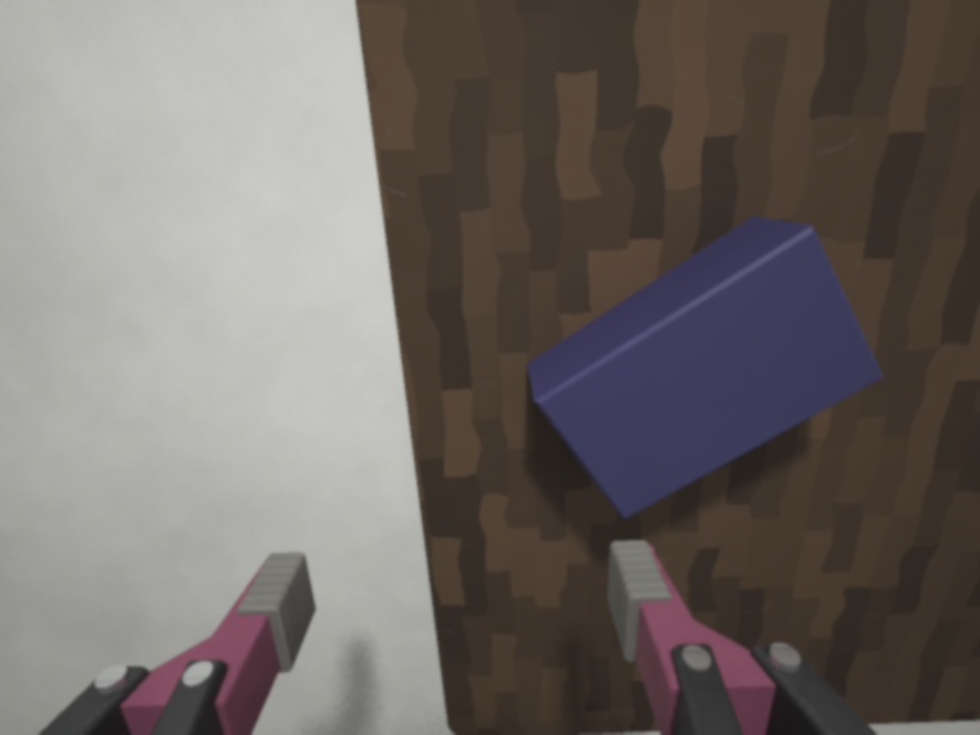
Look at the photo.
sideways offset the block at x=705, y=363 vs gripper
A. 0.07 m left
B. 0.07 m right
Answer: B.
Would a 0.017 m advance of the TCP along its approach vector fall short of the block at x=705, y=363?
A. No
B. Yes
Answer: B.
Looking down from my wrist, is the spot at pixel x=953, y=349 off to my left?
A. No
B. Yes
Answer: A.
